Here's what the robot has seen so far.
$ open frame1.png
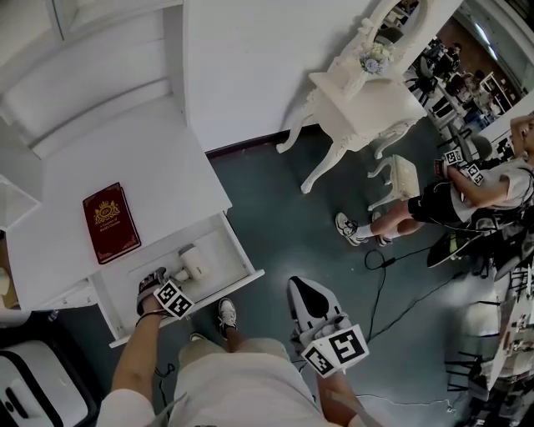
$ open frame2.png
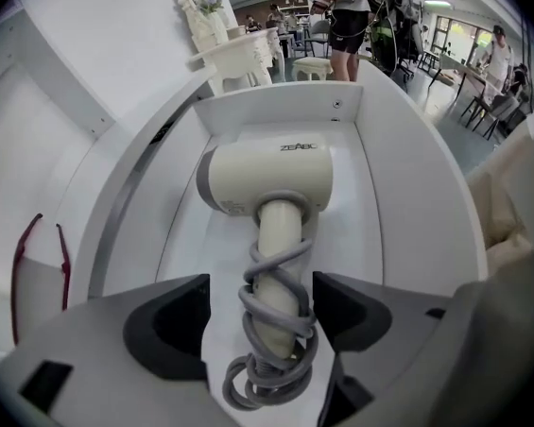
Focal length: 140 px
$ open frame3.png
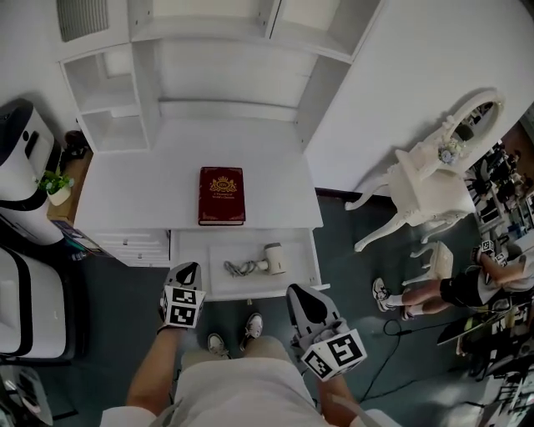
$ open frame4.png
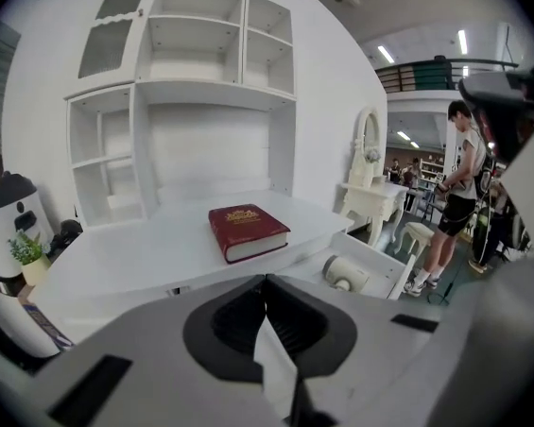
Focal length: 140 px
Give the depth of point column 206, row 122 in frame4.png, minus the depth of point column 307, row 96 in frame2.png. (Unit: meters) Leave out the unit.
0.469
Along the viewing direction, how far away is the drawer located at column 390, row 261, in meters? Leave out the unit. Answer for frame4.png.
0.372
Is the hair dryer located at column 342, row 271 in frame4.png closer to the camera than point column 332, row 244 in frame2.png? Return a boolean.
False
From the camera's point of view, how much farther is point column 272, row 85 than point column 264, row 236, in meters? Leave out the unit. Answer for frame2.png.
0.078
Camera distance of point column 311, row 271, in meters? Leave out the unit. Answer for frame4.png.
0.450
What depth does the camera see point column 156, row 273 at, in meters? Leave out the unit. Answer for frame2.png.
0.179
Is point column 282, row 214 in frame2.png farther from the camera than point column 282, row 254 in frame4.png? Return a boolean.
False
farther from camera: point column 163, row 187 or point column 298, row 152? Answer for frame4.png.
point column 298, row 152
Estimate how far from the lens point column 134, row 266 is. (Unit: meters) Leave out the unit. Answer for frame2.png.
0.142
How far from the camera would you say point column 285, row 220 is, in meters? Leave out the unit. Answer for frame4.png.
0.499
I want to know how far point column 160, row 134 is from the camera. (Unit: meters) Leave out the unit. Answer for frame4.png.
0.562
